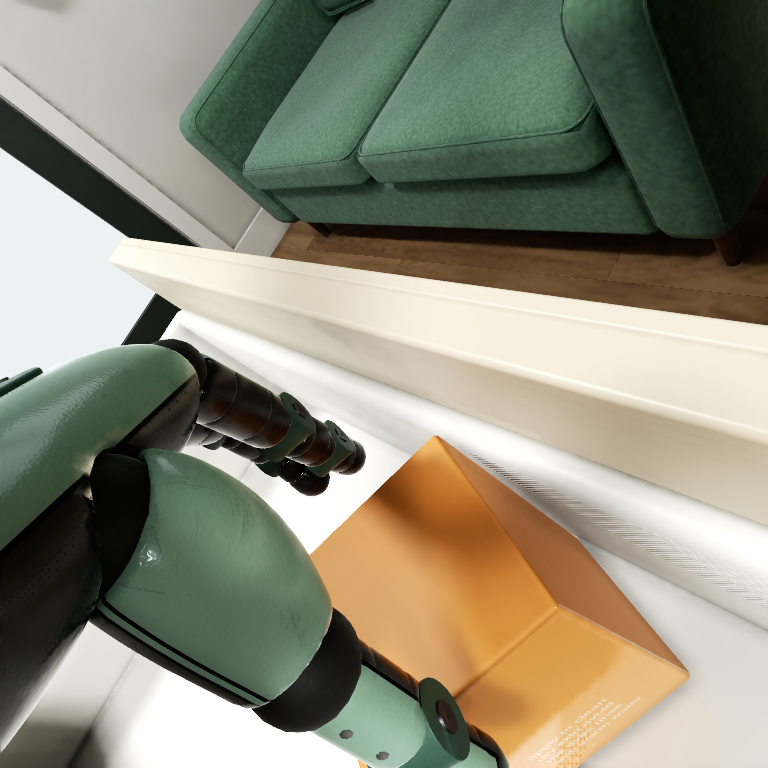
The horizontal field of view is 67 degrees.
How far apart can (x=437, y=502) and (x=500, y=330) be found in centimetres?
5.9

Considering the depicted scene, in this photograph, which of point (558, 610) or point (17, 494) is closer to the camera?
point (17, 494)

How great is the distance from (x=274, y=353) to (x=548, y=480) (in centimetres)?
14.9

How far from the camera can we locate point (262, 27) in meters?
1.700

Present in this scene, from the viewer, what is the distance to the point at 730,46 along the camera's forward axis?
740 mm

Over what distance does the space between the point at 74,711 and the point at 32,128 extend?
6.183 feet

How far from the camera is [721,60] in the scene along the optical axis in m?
0.735

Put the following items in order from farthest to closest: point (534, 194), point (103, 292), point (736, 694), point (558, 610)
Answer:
point (103, 292)
point (534, 194)
point (736, 694)
point (558, 610)

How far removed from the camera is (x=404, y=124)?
115.6 cm

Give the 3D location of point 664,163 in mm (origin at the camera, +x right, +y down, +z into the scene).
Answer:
(394, -310, 812)

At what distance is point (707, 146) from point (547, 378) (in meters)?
0.852

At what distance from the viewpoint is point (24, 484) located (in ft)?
0.203

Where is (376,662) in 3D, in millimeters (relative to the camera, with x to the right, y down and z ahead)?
(-1, 46, 95)

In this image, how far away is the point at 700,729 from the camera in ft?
0.601

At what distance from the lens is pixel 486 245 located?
1.497 meters

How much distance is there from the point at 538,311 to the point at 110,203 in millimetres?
2104

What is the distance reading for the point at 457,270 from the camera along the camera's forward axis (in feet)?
4.994

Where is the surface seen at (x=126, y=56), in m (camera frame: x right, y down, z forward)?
(-0.820, -1.043, 1.841)

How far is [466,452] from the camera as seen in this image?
178mm

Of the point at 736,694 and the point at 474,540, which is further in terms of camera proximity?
the point at 736,694

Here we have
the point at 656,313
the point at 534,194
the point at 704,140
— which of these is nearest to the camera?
the point at 656,313

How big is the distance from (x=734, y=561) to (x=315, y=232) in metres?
2.139
